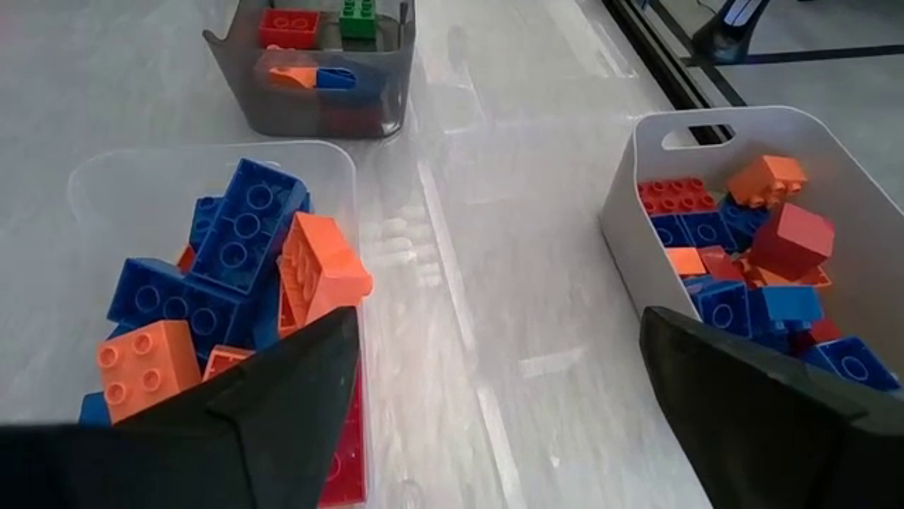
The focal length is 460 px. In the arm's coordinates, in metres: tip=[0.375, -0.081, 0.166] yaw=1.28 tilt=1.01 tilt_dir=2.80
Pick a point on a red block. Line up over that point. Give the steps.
Red block: pixel (795, 238)
Where the gripper would land: (445, 479)
Gap right in the image ≈ 0.201 m
Gap up in the image ≈ 0.121 m
Image right, in the arm's axes = (cos(yaw), sin(yaw)) = (cos(1.28), sin(1.28)) = (0.287, 0.958)
Image up, in the arm's axes = (-sin(yaw), cos(yaw)) = (-0.958, 0.287)
Move = gap right × image right + gap up × image up = 0.201 × (0.287, 0.958) + 0.121 × (-0.958, 0.287) = (-0.058, 0.227) m
Goal = tip + move = (0.375, -0.081) + (-0.058, 0.227) = (0.317, 0.146) m
Length of the move = √((-0.058)² + 0.227²) = 0.234 m
Lined up already (within 0.02 m)? 0.234 ≥ 0.02, so no
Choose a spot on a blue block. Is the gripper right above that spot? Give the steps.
Blue block: pixel (233, 263)
Where the gripper would land: (445, 479)
Gap right in the image ≈ -0.113 m
Gap up in the image ≈ 0.084 m
Image right, in the arm's axes = (cos(yaw), sin(yaw)) = (cos(1.28), sin(1.28)) = (0.287, 0.958)
Image up, in the arm's axes = (-sin(yaw), cos(yaw)) = (-0.958, 0.287)
Move = gap right × image right + gap up × image up = -0.113 × (0.287, 0.958) + 0.084 × (-0.958, 0.287) = (-0.113, -0.084) m
Goal = tip + move = (0.375, -0.081) + (-0.113, -0.084) = (0.262, -0.165) m
Length of the move = √((-0.113)² + (-0.084)²) = 0.141 m
Lined up (within 0.02 m)? 0.141 ≥ 0.02, so no
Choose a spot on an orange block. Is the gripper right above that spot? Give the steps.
Orange block: pixel (146, 359)
Where the gripper would land: (445, 479)
Gap right in the image ≈ -0.136 m
Gap up in the image ≈ 0.031 m
Image right, in the arm's axes = (cos(yaw), sin(yaw)) = (cos(1.28), sin(1.28)) = (0.287, 0.958)
Image up, in the arm's axes = (-sin(yaw), cos(yaw)) = (-0.958, 0.287)
Move = gap right × image right + gap up × image up = -0.136 × (0.287, 0.958) + 0.031 × (-0.958, 0.287) = (-0.069, -0.121) m
Goal = tip + move = (0.375, -0.081) + (-0.069, -0.121) = (0.306, -0.202) m
Length of the move = √((-0.069)² + (-0.121)²) = 0.139 m
Lined up (within 0.02 m)? 0.139 ≥ 0.02, so no
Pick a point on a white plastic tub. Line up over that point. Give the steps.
White plastic tub: pixel (777, 129)
Where the gripper would land: (445, 479)
Gap right in the image ≈ 0.220 m
Gap up in the image ≈ 0.208 m
Image right, in the arm's axes = (cos(yaw), sin(yaw)) = (cos(1.28), sin(1.28)) = (0.287, 0.958)
Image up, in the arm's axes = (-sin(yaw), cos(yaw)) = (-0.958, 0.287)
Move = gap right × image right + gap up × image up = 0.220 × (0.287, 0.958) + 0.208 × (-0.958, 0.287) = (-0.136, 0.270) m
Goal = tip + move = (0.375, -0.081) + (-0.136, 0.270) = (0.239, 0.189) m
Length of the move = √((-0.136)² + 0.270²) = 0.302 m
Lined up already (within 0.02 m)? 0.302 ≥ 0.02, so no
